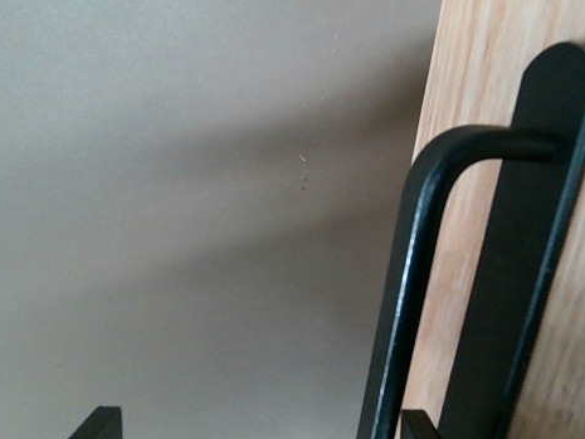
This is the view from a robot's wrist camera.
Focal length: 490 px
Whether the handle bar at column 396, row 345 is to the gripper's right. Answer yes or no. yes
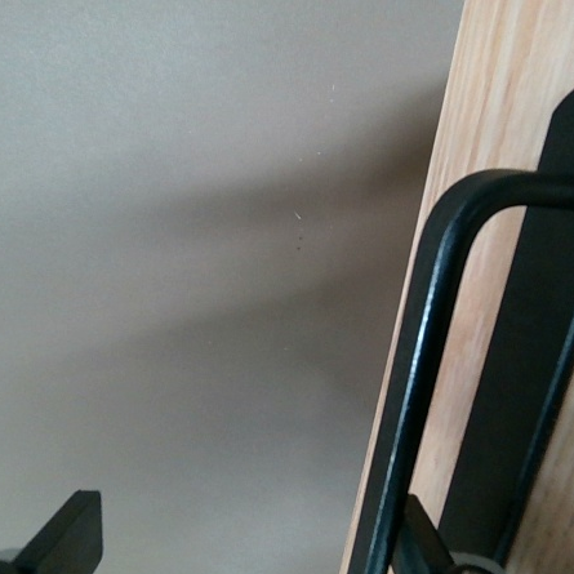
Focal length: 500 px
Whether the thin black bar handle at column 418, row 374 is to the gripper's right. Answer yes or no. yes
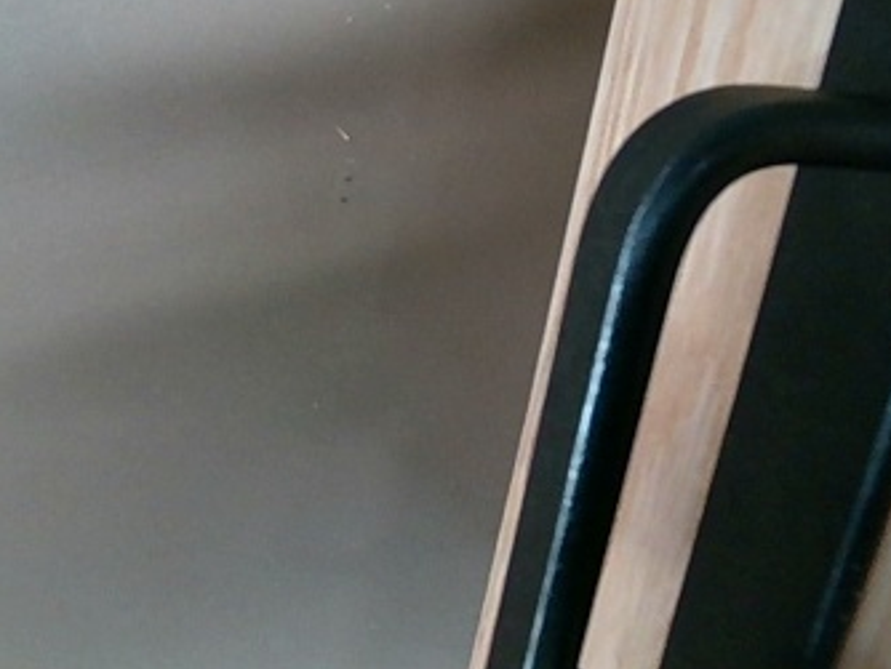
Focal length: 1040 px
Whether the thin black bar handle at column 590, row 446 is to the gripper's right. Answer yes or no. yes
